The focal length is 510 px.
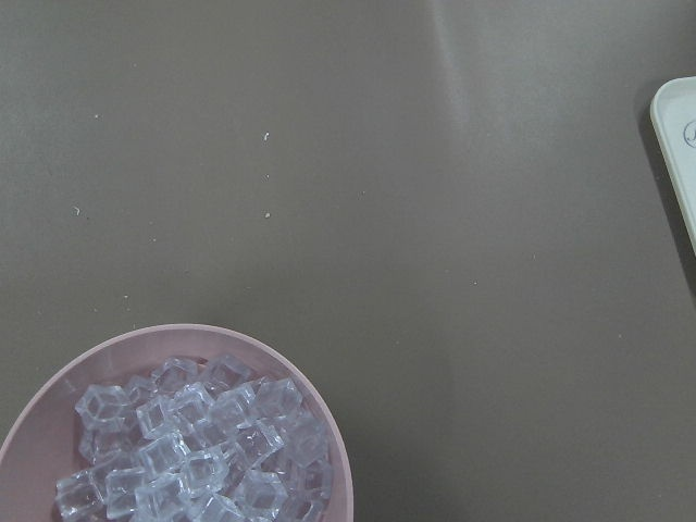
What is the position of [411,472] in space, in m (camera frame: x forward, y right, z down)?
(0.368, 0.046, 0.152)

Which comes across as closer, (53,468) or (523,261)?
(53,468)

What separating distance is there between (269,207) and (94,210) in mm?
142

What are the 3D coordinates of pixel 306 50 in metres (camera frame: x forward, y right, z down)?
(0.454, -0.038, -0.192)

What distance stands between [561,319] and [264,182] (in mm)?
264

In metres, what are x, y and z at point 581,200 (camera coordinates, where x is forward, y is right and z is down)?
(0.424, 0.195, -0.053)

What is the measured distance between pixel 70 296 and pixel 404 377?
0.27m

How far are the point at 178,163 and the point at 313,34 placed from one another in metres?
0.17

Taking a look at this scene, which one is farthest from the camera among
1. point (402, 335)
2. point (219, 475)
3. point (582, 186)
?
point (582, 186)

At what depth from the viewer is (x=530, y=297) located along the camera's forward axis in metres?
0.40

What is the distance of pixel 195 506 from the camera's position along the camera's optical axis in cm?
29.9

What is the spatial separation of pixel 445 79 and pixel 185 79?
22.9 centimetres

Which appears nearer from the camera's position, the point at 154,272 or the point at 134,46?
the point at 154,272

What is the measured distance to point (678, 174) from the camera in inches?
16.92

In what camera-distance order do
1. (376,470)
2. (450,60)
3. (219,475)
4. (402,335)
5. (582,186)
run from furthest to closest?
(450,60), (582,186), (402,335), (376,470), (219,475)

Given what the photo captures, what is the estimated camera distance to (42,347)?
38.4cm

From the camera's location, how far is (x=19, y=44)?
0.45m

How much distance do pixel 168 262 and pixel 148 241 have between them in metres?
0.02

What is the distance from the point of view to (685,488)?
0.37 meters

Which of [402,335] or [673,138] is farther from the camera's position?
[673,138]

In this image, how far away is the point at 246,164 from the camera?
0.42 metres

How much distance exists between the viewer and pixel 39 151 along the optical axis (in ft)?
1.39

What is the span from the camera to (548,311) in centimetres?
40.0
